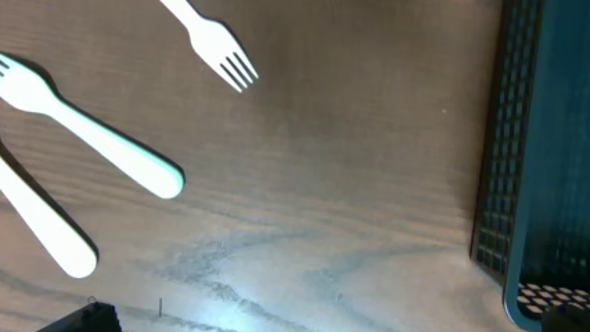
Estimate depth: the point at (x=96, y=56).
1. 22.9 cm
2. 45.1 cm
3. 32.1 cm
3. 32.1 cm
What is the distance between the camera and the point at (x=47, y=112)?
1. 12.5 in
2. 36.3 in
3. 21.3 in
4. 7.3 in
1. 12.5 in
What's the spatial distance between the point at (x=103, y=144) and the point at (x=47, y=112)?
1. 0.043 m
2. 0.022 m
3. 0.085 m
1. 0.043 m
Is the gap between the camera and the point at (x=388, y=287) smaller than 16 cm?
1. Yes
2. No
2. No
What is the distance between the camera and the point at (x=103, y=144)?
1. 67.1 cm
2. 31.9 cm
2. 31.9 cm
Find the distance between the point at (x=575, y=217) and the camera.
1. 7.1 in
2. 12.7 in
2. 12.7 in
